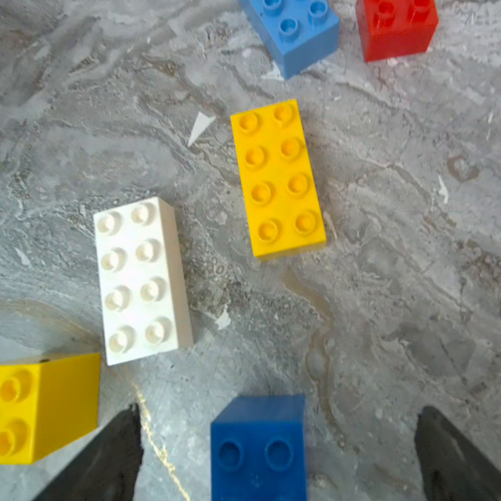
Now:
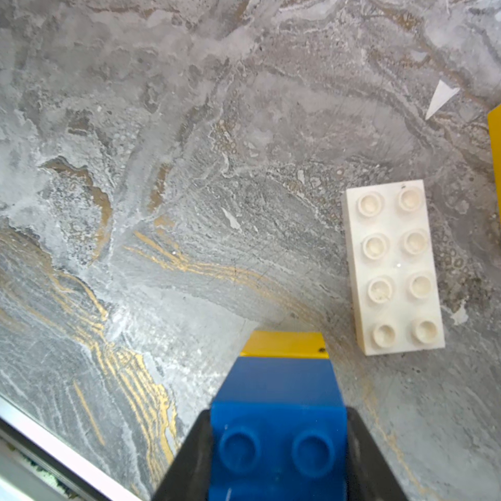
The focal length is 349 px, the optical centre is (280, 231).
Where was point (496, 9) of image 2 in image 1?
[243, 48]
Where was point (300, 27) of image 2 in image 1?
[84, 86]
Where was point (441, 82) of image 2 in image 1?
[199, 113]
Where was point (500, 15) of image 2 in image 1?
[246, 52]
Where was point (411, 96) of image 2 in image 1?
[175, 128]
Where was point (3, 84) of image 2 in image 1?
out of view
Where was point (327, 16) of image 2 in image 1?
[106, 74]
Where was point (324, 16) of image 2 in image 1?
[104, 74]
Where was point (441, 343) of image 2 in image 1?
[180, 344]
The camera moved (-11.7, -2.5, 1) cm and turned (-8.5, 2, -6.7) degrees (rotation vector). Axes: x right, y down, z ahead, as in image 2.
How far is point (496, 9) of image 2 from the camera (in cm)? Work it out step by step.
Match in image 1: (243, 48)
Lens distortion: small, but non-square pixels can throw off triangulation
Depth by eye ≈ 16.7 cm
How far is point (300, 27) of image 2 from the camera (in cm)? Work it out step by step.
Match in image 1: (84, 86)
Lens distortion: small, but non-square pixels can throw off triangulation
Depth by eye ≈ 17.1 cm
